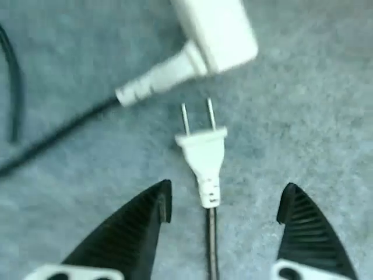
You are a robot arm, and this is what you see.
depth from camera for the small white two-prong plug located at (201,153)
0.129m
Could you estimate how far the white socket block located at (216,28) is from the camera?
0.105m
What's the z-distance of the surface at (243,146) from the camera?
0.141m
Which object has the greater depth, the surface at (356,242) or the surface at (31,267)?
The surface at (356,242)
